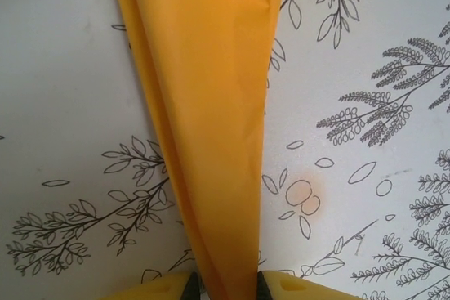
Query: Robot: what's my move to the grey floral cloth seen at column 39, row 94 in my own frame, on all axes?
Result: 42 millimeters left, 56 millimeters up, 1 millimeter forward
